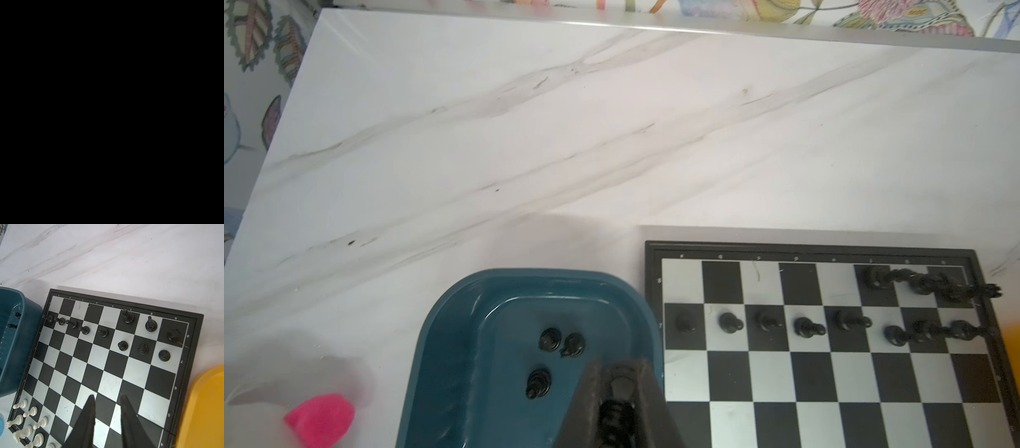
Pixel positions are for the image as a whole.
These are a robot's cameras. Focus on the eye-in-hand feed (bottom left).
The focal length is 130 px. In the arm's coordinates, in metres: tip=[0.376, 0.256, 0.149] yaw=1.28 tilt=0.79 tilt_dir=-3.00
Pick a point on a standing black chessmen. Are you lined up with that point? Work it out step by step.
Standing black chessmen: at (127, 315)
Going straight down, the gripper lands at: (133, 380)
Offset right in the picture ≈ 0.000 m
Offset up in the picture ≈ 0.094 m
Picture right, in the arm's axes = (cos(yaw), sin(yaw)) = (cos(1.28), sin(1.28)) = (0.287, 0.958)
Picture up, in the arm's axes = (-sin(yaw), cos(yaw)) = (-0.958, 0.287)
Move = offset right * picture right + offset up * picture up = 0.000 * (0.287, 0.958) + 0.094 * (-0.958, 0.287) = (-0.090, 0.027) m
New position = tip + move = (0.376, 0.256) + (-0.090, 0.027) = (0.286, 0.283) m
Distance to move = sqrt((-0.090)^2 + 0.027^2) = 0.094 m
Lined up (within 0.02 m)? 0.094 >= 0.02, so no
